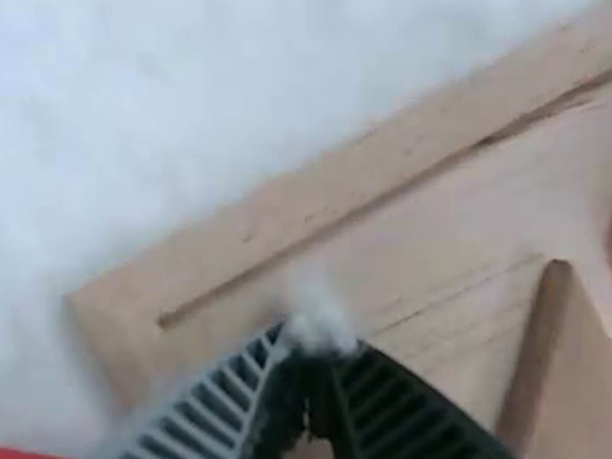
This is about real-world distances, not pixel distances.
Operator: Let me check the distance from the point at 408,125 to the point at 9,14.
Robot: 64 mm
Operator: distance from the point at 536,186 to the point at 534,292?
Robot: 18 mm
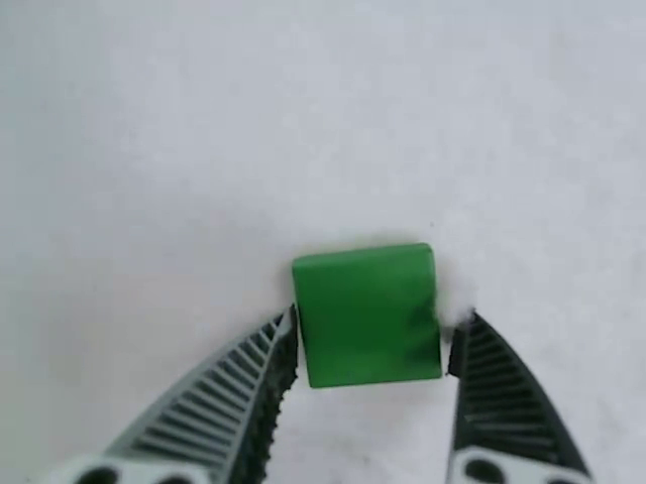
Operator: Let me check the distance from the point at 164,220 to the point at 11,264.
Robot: 46 mm
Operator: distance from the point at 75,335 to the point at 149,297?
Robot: 26 mm
